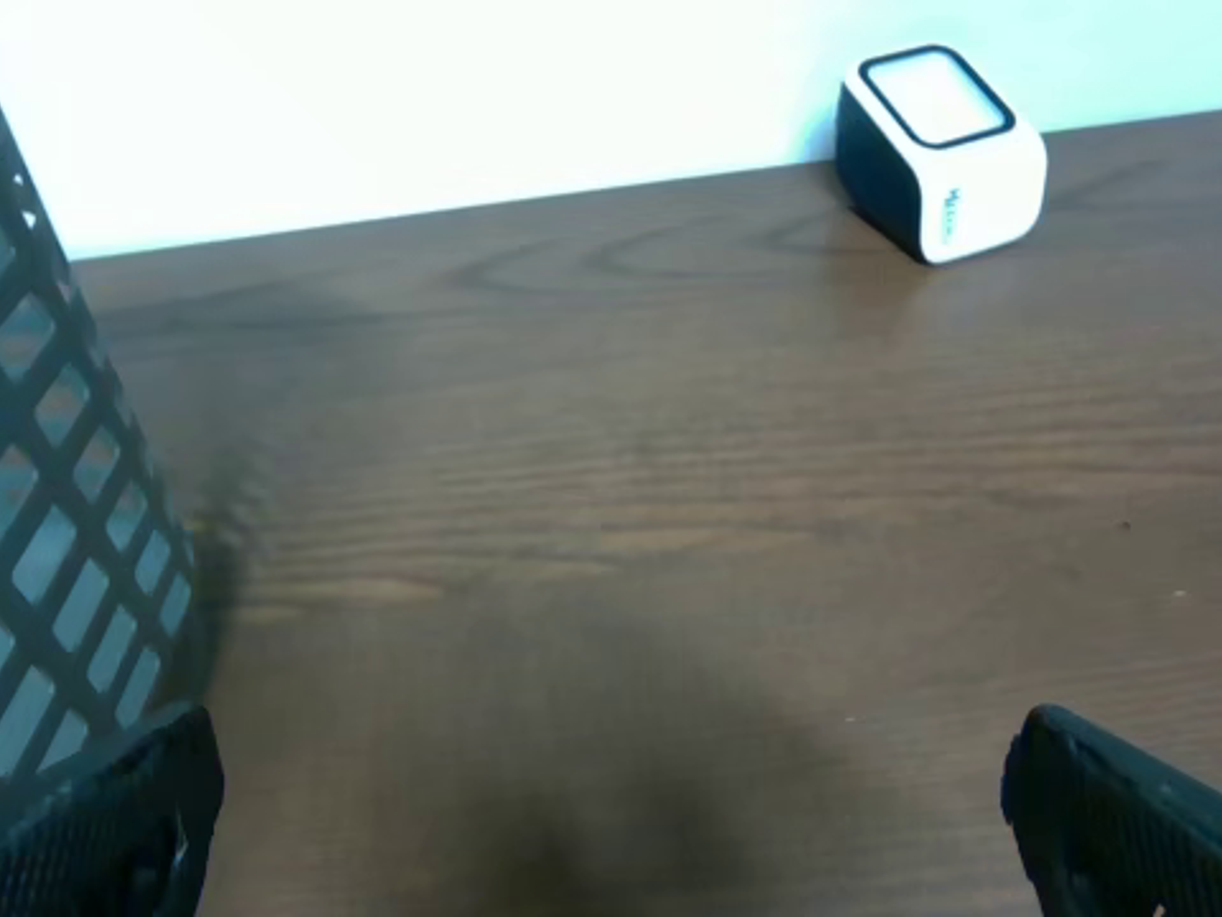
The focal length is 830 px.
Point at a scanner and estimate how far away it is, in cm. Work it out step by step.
Pixel: (945, 154)
Endpoints: (848, 76), (1018, 240)
Size in the image = √((1018 − 848)² + (240 − 76)²) = 236 px
Real size ≈ 13.9 cm
Depth = focal length × real size / size in the image = 830 × 13.9 / 236 = 48.9 cm
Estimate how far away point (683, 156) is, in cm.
58.4
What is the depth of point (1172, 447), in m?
0.375
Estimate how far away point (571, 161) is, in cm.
57.8
